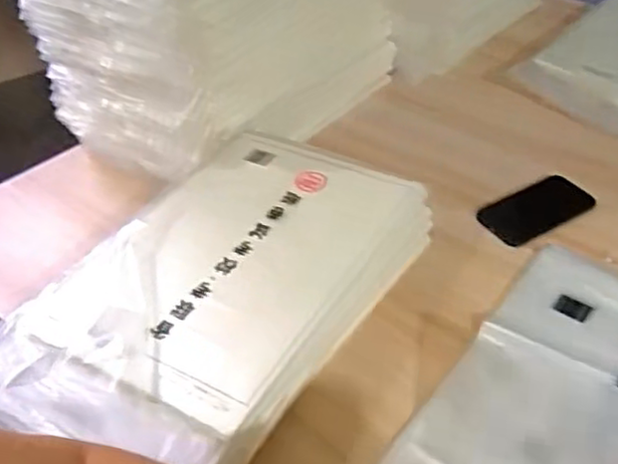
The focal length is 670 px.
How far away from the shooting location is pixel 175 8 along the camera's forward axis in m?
0.70

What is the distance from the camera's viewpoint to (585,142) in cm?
96.4

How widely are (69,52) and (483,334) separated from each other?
0.60 m

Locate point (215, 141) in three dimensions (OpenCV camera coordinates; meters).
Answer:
(-0.123, -0.120, 0.883)

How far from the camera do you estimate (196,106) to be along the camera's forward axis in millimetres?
794

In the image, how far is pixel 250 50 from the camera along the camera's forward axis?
86.4 cm

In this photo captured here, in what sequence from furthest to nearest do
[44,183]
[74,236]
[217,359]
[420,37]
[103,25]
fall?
[420,37]
[44,183]
[74,236]
[103,25]
[217,359]

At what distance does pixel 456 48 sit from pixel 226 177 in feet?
1.87

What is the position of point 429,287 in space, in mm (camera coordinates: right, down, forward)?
(141, 64, 774)

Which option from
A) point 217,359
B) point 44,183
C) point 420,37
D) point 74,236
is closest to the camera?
point 217,359

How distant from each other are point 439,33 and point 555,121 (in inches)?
10.21

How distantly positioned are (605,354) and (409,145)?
438mm

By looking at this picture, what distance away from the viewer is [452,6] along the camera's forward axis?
110.6cm

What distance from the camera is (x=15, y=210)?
95.8 centimetres

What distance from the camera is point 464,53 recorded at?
1.20 meters

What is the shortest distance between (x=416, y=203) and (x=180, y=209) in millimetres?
272

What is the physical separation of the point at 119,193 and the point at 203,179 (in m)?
0.20

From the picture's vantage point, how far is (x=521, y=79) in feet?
3.54

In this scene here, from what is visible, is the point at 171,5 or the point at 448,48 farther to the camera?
the point at 448,48

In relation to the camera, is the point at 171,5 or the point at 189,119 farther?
the point at 189,119

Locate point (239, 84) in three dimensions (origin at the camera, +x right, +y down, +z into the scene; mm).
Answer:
(-90, -193, 867)

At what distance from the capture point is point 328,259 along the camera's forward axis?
718 mm
